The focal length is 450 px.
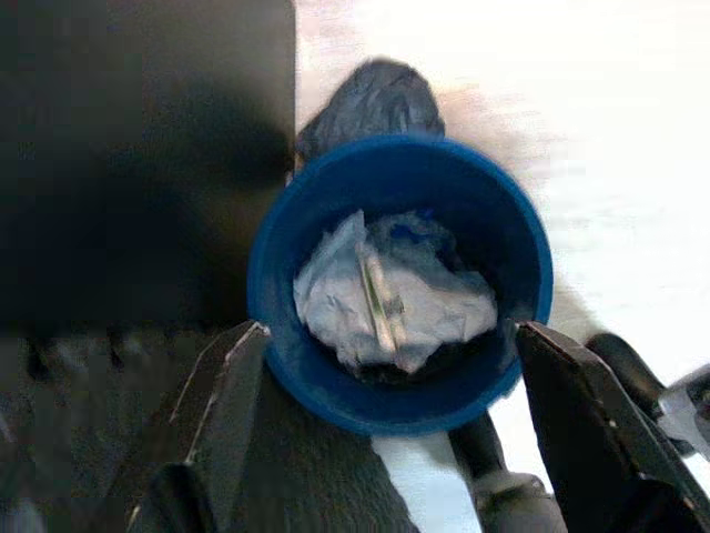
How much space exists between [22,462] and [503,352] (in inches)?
17.04

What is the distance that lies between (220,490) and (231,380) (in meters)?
0.018

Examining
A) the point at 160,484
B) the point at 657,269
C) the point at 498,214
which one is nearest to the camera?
the point at 160,484

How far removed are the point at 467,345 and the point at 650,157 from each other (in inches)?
17.93

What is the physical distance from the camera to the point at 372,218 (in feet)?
2.275

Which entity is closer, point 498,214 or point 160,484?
point 160,484

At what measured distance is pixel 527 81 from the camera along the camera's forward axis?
2.583 ft

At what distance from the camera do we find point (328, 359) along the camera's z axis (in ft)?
1.966

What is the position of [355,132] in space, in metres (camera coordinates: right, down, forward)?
(-0.006, -0.218, 0.750)

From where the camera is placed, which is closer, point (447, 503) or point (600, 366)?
point (600, 366)

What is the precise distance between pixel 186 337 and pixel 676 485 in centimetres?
36.3

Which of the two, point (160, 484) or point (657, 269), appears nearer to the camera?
point (160, 484)

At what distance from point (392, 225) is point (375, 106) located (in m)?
0.214

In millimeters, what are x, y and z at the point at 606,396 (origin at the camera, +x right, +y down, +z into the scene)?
(42, 23, 77)

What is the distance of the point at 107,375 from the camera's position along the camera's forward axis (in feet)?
0.868

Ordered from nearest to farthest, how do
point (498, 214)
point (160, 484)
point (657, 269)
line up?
point (160, 484) → point (498, 214) → point (657, 269)

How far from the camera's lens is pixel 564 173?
0.743m

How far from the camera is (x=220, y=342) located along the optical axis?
9.4cm

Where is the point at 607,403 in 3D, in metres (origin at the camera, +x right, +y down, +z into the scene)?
(0.042, 0.023, 0.076)

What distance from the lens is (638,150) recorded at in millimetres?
732

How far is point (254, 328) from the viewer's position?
0.339ft

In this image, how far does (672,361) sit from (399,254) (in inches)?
16.84

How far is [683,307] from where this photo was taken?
671 mm
